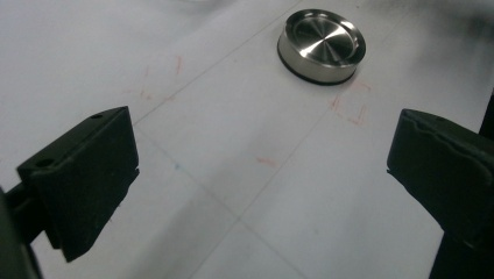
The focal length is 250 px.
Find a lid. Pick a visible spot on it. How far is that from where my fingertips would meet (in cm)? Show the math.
Where the fingertips would meet: pixel (258, 128), depth ≈ 10.8 cm
Lid: pixel (320, 45), depth ≈ 20.6 cm
Forward = object depth - fingertip depth = 20.6 - 10.8 = 9.8 cm
Right of the fingertips ≈ 5.6 cm
Down from the fingertips ≈ -7.2 cm
Straight-line distance = √(forward² + right² + down²) = √(9.8² + 5.6² + (-7.2)²) = 13.4 cm
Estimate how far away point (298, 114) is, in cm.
19.2
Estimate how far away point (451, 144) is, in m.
0.07
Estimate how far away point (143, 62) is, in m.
0.20
